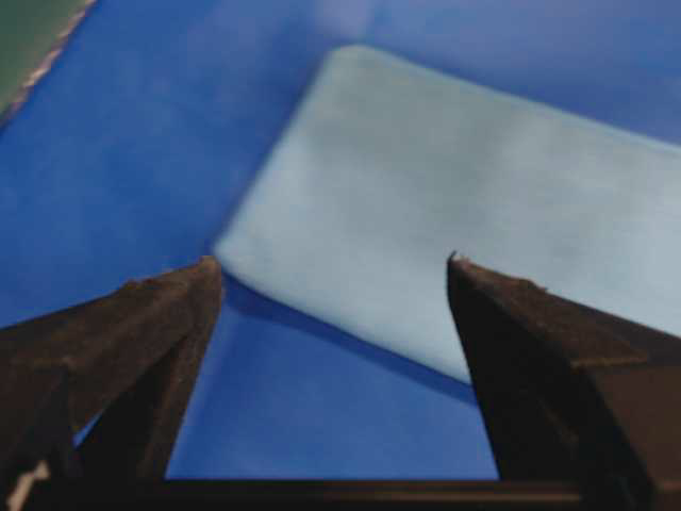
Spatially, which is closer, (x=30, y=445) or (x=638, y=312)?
(x=30, y=445)

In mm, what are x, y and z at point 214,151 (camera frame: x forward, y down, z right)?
(318, -47, -54)

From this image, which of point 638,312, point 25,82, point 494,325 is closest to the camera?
point 494,325

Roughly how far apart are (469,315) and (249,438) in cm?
13.3

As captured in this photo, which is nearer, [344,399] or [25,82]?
[344,399]

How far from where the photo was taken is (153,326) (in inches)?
4.71

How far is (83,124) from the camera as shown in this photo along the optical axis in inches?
12.96

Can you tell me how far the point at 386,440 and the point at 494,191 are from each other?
12.0 centimetres

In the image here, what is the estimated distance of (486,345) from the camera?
13.8 centimetres

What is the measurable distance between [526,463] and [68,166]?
0.856ft

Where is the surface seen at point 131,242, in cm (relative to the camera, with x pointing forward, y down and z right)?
(29.3, -0.4, -8.5)

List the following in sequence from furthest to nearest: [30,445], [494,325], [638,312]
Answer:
[638,312]
[494,325]
[30,445]

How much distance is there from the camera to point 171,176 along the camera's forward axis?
0.311 meters

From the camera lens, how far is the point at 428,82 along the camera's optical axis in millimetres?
336

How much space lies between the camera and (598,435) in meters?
0.089

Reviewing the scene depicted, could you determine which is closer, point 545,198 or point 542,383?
point 542,383

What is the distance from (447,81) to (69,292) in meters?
0.203

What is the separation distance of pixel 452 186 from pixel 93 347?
0.736ft

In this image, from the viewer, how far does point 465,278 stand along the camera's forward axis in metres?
0.147

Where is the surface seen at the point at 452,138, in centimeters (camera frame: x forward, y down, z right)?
(31.5, -5.2, 5.8)

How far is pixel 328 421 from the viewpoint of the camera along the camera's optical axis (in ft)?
0.839

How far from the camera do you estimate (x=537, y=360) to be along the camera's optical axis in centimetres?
10.8
